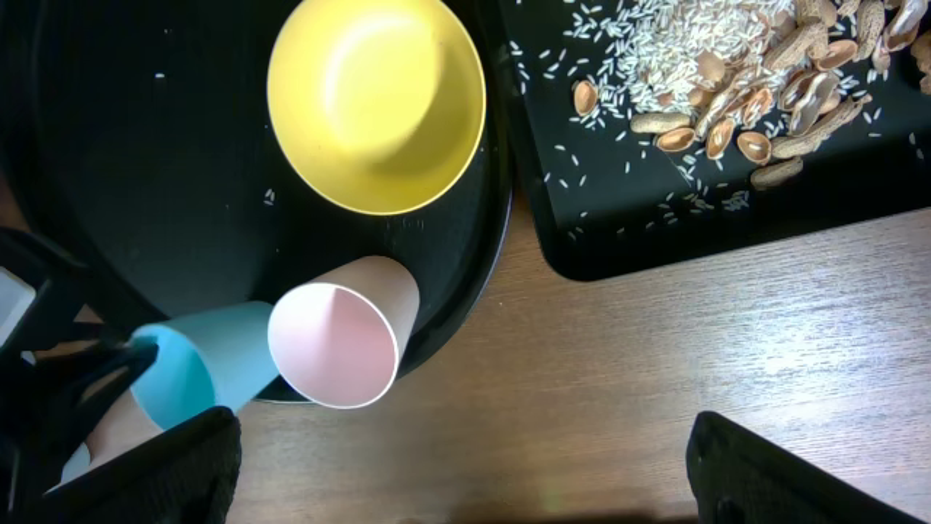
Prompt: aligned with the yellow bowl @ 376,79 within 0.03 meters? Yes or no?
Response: No.

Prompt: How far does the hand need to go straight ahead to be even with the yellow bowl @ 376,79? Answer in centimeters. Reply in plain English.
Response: The along-axis distance from the fingertips to the yellow bowl @ 376,79 works out to 23.3 centimeters.

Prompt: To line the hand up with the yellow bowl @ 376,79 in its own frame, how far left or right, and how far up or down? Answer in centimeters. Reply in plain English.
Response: To center the yellow bowl @ 376,79 on the tool axis, the gripper moves 5.3 centimeters to the left and 5.3 centimeters up.

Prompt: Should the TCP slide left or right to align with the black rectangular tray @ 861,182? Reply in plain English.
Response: To reach the black rectangular tray @ 861,182, the hand has to go right.

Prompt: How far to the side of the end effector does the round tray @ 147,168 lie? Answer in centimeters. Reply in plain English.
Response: Lining my fingers up with the round tray @ 147,168 takes a sideways move of 22.8 centimeters to the left.

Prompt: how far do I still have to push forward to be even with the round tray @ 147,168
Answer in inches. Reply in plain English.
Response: Counting only the direction the gripper points, the round tray @ 147,168 is ahead of the jaw tips by 10.3 inches.

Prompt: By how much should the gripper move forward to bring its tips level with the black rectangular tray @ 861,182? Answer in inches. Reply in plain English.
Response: Along the tool axis, the black rectangular tray @ 861,182 sits beyond the tool tip by 7.3 inches.

